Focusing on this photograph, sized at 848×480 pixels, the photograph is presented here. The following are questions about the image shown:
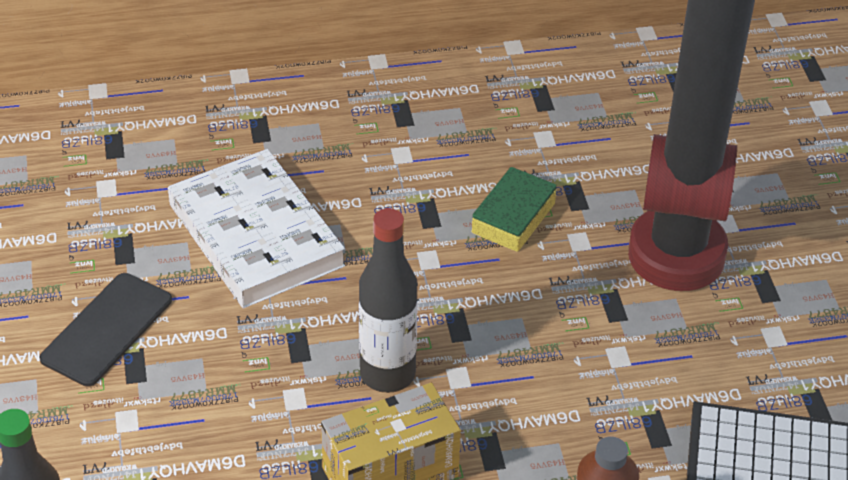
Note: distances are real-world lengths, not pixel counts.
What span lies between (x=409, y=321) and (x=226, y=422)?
0.222 m

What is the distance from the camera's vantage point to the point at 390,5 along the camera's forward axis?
225.0cm

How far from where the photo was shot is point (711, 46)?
5.771 ft

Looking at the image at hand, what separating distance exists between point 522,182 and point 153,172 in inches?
17.22

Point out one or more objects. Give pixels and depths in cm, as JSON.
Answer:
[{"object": "phone", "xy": [105, 329], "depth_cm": 196.2}, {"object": "sponge", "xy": [514, 208], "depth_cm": 207.1}]

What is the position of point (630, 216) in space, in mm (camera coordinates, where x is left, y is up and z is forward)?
(-240, 27, 2109)

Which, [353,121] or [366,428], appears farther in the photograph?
[353,121]

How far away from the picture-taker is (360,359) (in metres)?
1.913

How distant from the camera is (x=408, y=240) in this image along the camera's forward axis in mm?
2075

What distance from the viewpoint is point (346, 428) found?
1.785 metres

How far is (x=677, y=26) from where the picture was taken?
2.354 meters

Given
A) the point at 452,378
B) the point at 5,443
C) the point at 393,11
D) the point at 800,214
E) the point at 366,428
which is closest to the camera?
the point at 5,443

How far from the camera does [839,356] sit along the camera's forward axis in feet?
6.445

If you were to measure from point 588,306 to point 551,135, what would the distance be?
0.922 ft

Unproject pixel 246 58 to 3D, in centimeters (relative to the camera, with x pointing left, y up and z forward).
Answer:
(22.2, 22.7, 226.9)

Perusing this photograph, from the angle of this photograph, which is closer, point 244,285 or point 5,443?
point 5,443

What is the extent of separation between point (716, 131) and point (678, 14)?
0.516m

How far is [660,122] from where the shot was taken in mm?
2224
